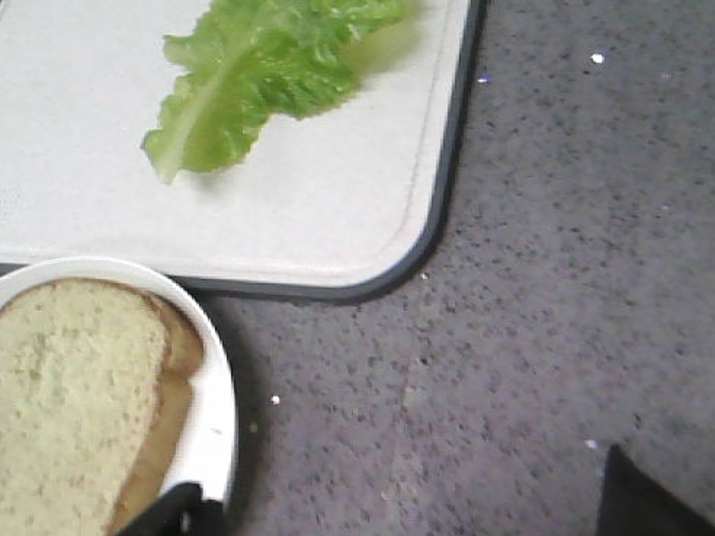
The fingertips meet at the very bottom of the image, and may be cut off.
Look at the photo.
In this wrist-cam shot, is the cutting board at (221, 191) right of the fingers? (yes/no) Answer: no
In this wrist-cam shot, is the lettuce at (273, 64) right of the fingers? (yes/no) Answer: no
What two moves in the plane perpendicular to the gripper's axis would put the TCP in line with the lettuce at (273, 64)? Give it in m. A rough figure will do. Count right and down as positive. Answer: (-0.06, -0.07)
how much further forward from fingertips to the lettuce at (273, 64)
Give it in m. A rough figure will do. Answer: 0.28
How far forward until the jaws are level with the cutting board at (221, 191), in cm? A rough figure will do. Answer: 26
